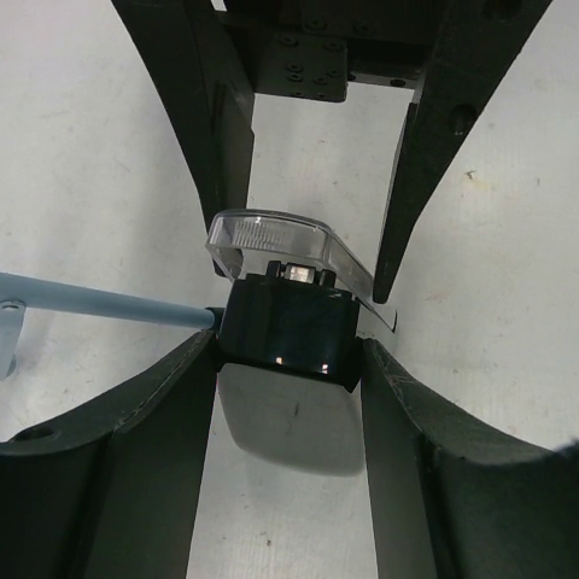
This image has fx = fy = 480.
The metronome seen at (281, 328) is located 2 centimeters from the end effector's fingertips.
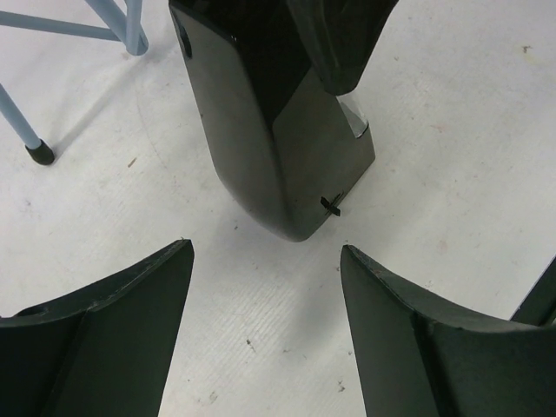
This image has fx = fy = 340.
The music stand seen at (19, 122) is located 30 centimeters from the end effector's fingertips.
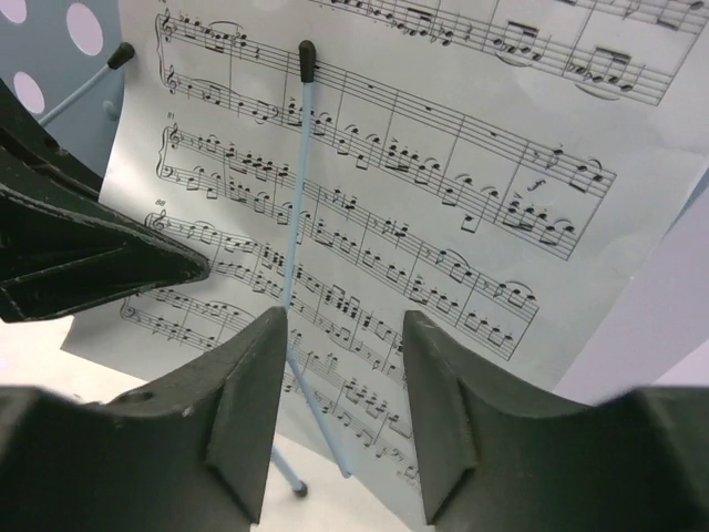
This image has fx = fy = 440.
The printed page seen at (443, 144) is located 7 centimeters from the end effector's fingertips.
